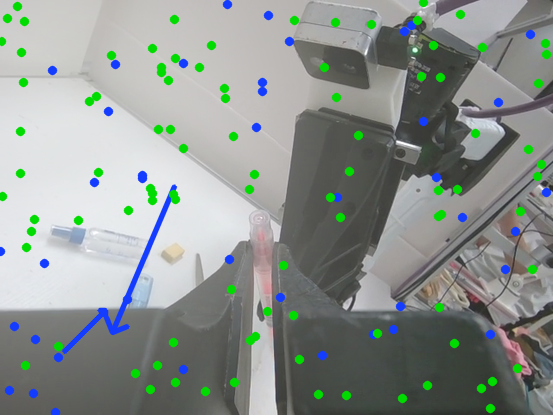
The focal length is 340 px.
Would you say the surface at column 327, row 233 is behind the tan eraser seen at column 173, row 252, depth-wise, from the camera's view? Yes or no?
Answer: no
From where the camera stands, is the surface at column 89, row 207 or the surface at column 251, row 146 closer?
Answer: the surface at column 89, row 207
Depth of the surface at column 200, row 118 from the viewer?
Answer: 87.4 cm
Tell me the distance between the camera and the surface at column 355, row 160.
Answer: 18.8 cm
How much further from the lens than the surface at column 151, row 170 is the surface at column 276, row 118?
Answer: 12.1 cm
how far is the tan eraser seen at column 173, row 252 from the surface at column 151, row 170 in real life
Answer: 24.4 cm
